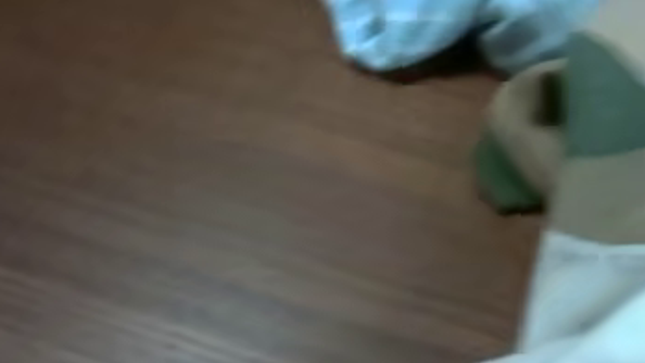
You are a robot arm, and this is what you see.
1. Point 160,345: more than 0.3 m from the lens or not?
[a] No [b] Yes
a
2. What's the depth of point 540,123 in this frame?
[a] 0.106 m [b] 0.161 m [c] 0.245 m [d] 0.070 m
b
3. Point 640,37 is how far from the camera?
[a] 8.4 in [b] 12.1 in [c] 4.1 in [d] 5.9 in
d
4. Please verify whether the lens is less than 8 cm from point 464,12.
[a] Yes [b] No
b
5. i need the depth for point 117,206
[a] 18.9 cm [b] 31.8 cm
a
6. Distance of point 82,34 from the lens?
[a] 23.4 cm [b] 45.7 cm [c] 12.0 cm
a
